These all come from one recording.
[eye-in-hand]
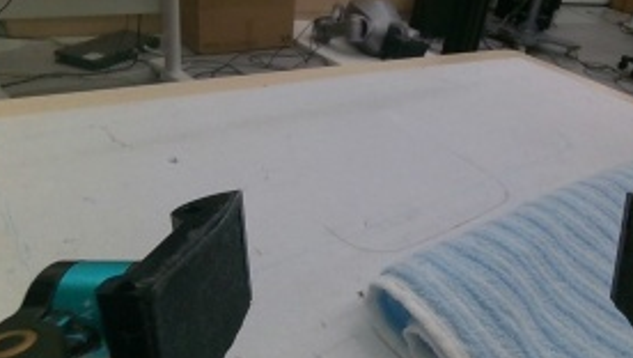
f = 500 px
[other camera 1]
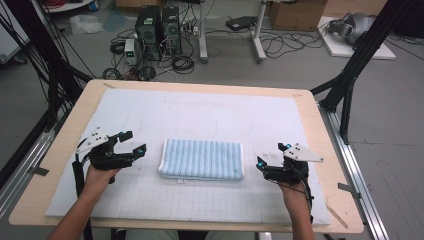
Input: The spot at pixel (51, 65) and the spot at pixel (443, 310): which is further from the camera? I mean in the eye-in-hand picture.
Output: The spot at pixel (51, 65).
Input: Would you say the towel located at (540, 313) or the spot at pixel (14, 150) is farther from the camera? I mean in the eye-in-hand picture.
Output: The spot at pixel (14, 150).
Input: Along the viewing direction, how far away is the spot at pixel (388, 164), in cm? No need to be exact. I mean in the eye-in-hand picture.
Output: Roughly 35cm.
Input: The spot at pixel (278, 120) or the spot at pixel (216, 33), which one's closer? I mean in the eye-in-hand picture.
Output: The spot at pixel (278, 120).
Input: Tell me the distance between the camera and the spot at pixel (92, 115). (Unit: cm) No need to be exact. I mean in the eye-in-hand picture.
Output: Roughly 37cm.
